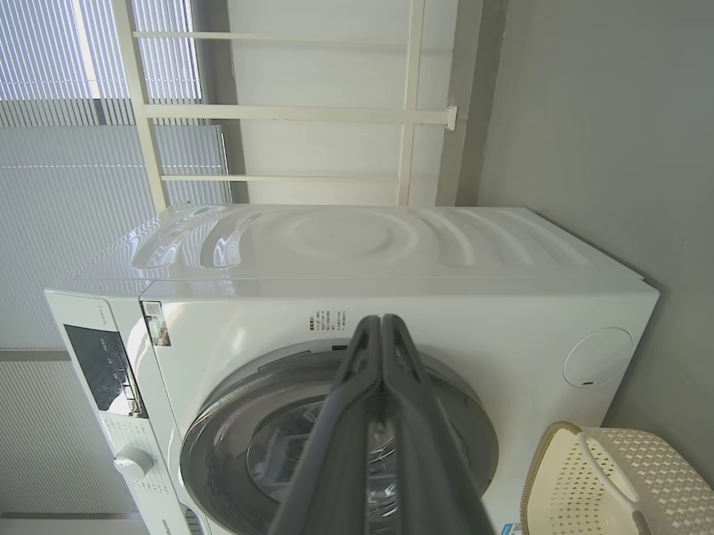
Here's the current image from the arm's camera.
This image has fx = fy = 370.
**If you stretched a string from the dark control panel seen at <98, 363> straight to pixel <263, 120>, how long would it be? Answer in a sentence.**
A straight line from the dark control panel seen at <98, 363> to pixel <263, 120> would be 87.0 cm long.

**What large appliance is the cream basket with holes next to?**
A white washing machine

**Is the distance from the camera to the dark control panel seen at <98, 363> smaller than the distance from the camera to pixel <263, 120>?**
yes

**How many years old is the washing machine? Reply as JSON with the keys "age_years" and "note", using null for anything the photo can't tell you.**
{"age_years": null, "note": "The photo doesn't show how old the washing machine is."}

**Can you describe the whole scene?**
The view is turned on its side and shows a white front-loading washing machine with a round glass door, and a dark gripper in front of it. A cream basket with holes sits nearby on a grey floor. Behind the machine are pale railings, and ribbed blinds or panels can be seen too.

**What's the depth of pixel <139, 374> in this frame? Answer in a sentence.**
From the viewpoint of this photo, pixel <139, 374> is 47.3 cm away.

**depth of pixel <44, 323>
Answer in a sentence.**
From where the picture was taken, pixel <44, 323> is about 141.2 cm away.

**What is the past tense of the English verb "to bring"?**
The past tense of "to bring" is "brought".

